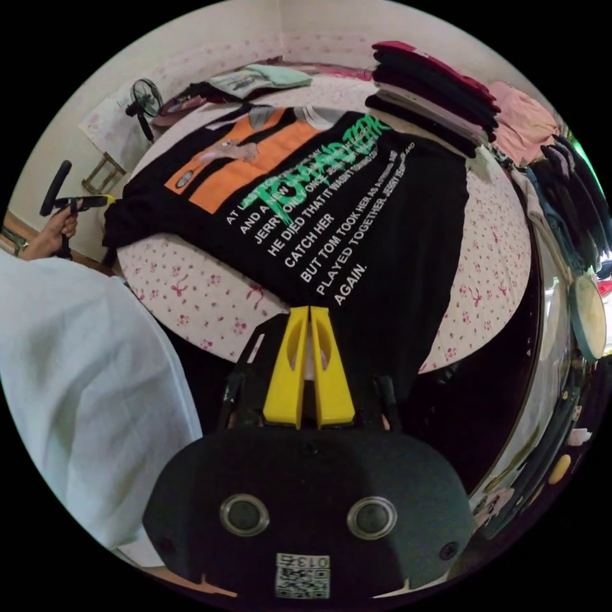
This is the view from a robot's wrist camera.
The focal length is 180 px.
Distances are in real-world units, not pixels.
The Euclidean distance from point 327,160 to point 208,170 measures 190mm.
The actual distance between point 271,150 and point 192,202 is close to 146mm.
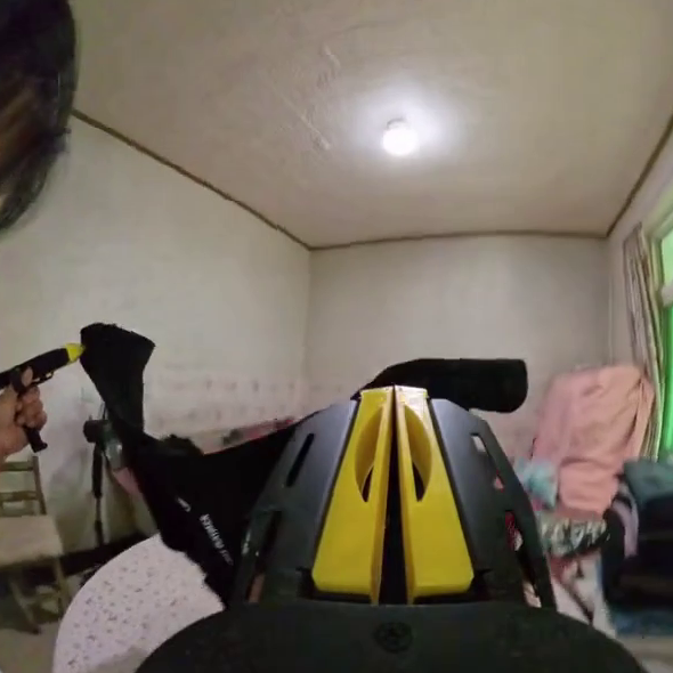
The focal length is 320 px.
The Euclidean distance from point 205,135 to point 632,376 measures 3086mm.
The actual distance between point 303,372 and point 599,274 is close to 3051mm.
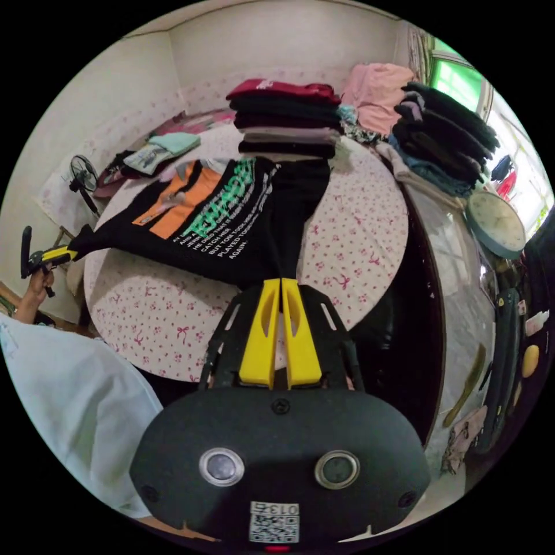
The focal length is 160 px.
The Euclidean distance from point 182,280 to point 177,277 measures 18mm.
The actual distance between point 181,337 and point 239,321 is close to 227mm.
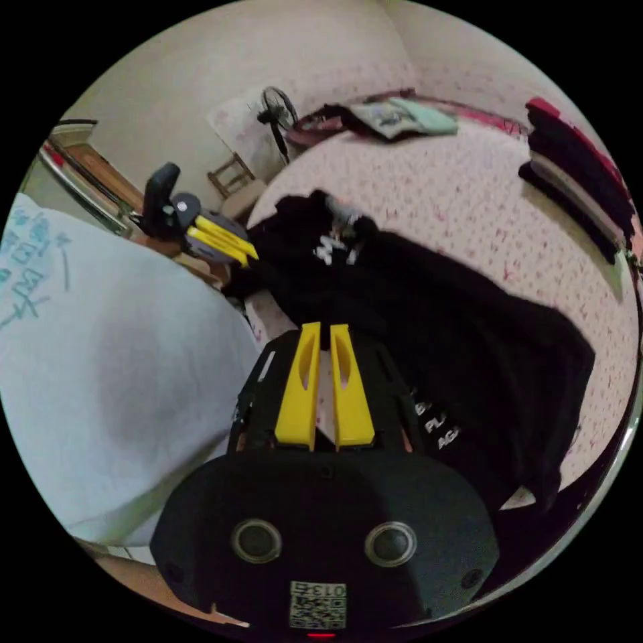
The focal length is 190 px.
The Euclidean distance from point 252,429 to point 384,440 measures 47mm.
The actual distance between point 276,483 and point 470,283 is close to 234mm.
